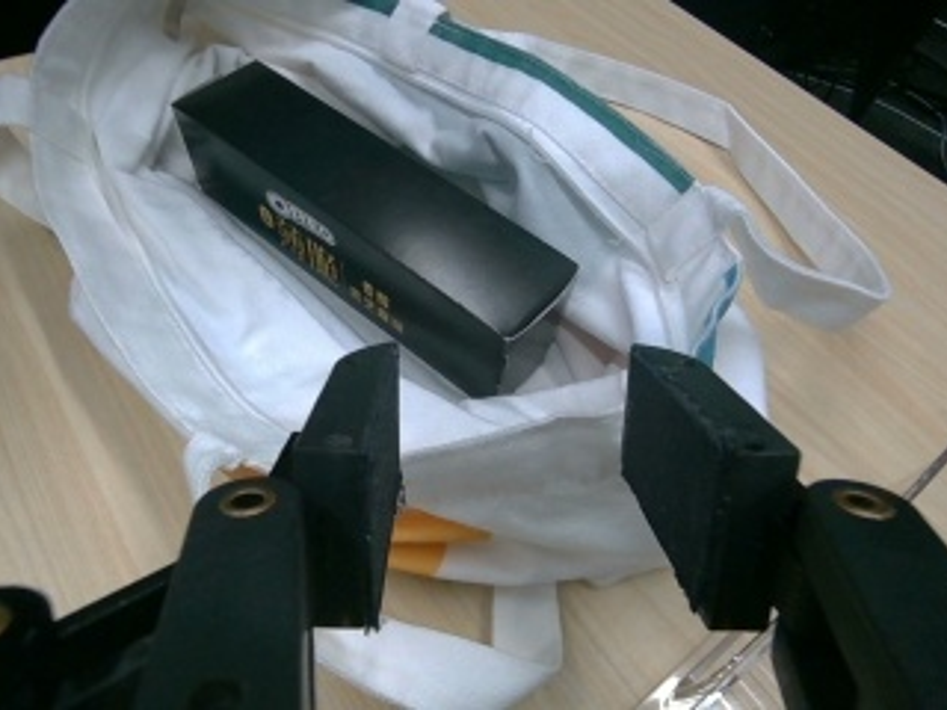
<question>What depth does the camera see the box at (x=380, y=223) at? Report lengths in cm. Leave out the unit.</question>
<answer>24.9</answer>
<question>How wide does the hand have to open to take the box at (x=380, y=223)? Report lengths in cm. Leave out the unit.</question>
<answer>6.8</answer>
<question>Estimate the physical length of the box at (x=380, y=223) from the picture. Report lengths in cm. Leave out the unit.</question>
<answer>19.0</answer>
